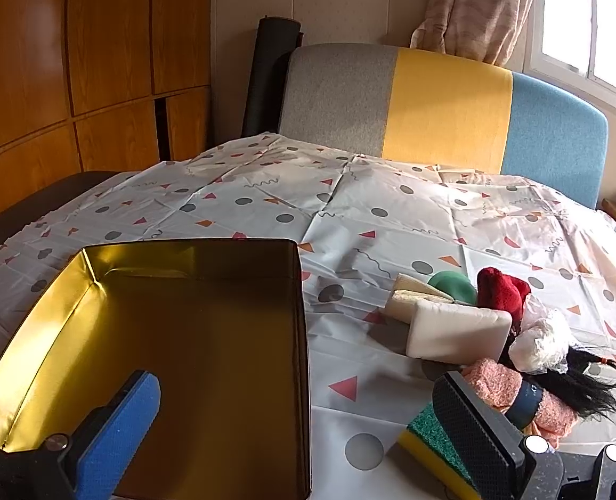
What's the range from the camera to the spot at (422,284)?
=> About 330 millimeters
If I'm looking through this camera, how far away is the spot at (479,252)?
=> About 482 millimeters
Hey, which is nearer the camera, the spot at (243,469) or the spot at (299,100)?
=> The spot at (243,469)
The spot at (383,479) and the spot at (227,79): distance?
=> About 1602 millimeters
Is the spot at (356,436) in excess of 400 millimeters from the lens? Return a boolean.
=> False
